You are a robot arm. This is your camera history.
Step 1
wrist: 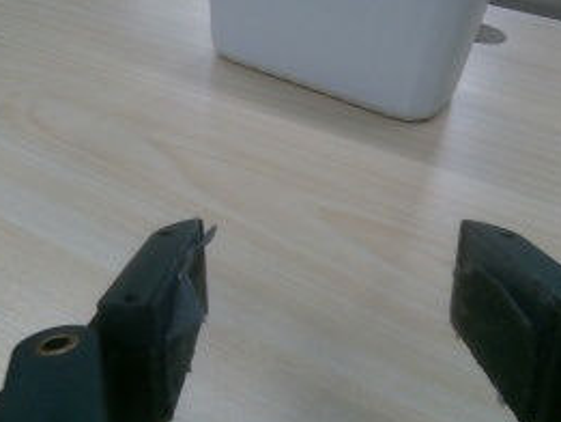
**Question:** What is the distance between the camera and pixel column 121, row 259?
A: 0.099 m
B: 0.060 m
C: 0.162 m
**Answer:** C

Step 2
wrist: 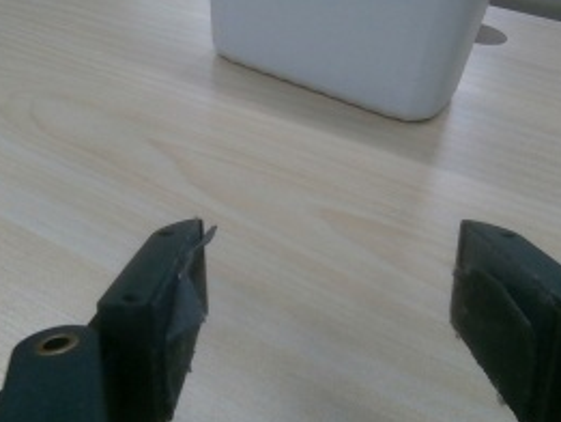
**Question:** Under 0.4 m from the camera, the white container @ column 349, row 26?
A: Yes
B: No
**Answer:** A

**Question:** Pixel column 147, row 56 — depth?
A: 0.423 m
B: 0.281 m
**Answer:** B

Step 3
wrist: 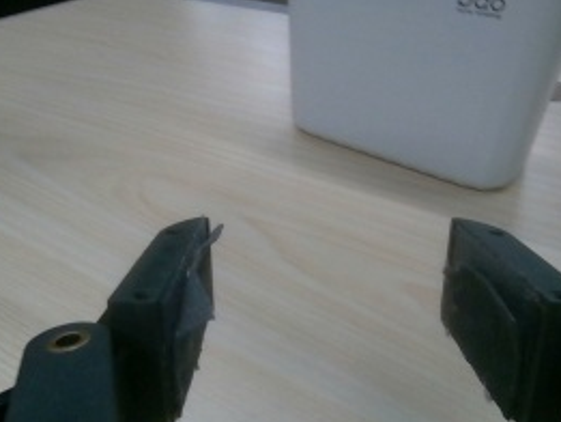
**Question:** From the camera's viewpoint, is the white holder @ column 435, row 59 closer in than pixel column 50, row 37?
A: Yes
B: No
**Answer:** A

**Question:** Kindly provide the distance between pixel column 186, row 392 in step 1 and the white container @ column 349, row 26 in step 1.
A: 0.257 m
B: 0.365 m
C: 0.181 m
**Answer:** C

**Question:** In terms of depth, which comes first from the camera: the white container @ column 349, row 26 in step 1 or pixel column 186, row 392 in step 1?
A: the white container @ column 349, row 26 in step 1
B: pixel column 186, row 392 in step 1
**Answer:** B

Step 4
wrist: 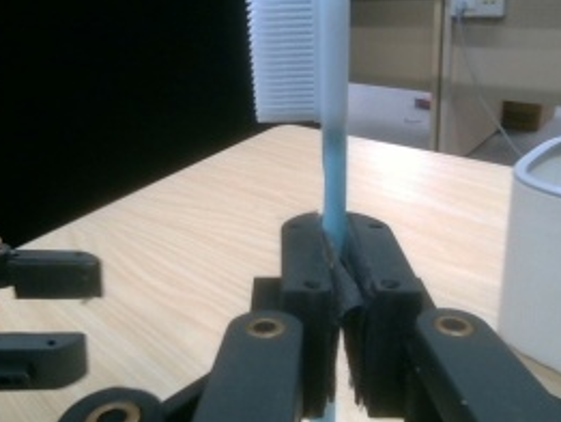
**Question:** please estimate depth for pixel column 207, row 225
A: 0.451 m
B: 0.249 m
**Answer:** A

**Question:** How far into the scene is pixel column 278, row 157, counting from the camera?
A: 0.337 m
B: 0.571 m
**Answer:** B

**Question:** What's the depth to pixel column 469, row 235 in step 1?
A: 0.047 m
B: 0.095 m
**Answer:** B

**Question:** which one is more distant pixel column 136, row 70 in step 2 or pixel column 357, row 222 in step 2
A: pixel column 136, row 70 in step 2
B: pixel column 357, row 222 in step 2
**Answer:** A

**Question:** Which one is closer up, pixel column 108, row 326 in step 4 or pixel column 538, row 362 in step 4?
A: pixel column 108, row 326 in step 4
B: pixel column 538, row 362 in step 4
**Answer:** B

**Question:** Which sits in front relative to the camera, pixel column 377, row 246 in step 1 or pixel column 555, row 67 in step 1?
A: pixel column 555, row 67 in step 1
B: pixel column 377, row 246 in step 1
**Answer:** B

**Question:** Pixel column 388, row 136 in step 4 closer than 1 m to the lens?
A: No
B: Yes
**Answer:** A

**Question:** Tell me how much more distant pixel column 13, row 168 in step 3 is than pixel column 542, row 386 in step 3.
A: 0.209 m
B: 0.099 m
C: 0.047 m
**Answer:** A

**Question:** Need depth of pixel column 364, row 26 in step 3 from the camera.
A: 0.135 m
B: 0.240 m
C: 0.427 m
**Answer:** B

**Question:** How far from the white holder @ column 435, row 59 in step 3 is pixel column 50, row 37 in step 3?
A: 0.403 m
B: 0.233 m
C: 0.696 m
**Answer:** A

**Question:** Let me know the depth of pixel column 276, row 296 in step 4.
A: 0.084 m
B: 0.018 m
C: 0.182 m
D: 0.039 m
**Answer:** A

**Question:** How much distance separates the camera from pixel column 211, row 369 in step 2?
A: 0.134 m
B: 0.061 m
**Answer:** A

